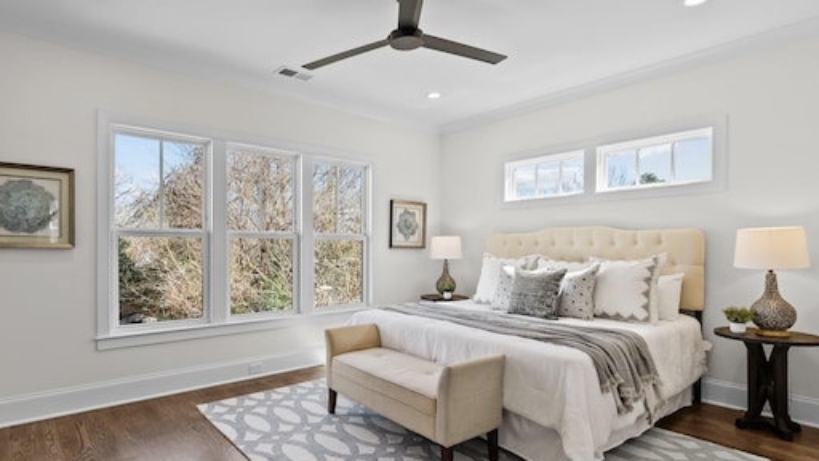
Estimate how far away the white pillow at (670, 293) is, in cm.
353.3
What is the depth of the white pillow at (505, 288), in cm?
393.6
